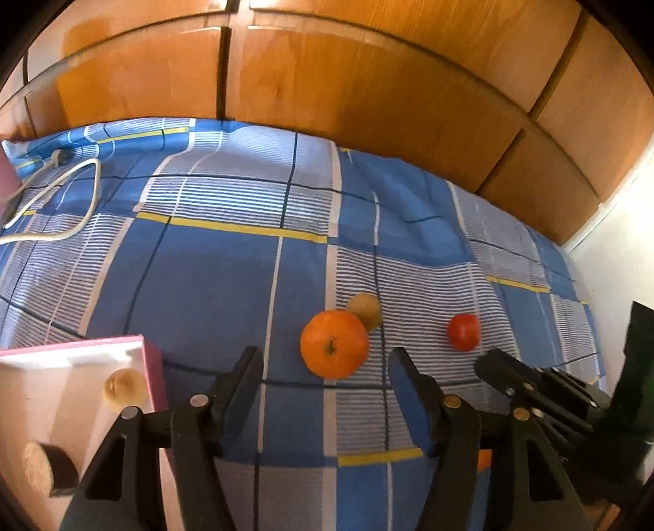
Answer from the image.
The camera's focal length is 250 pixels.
> Can you estimate how far the wooden wardrobe located at (327, 82) is from the pink-rimmed box located at (151, 368)?
Options: 634mm | 431mm | 199mm | 293mm
293mm
> Checking: how far is the brown kiwi located at (365, 311) from my camera right now?
Options: 272mm | 497mm | 149mm | 82mm
149mm
> What depth does the camera see the pink-rimmed box located at (151, 368) at?
Options: 99mm | 53mm | 28mm
99mm
> Is the pale round fruit located at (123, 386) less than 200mm from the camera?
Options: Yes | No
Yes
> Depth of the wooden wardrobe located at (327, 82) from the viewer?
Options: 302mm | 204mm
204mm
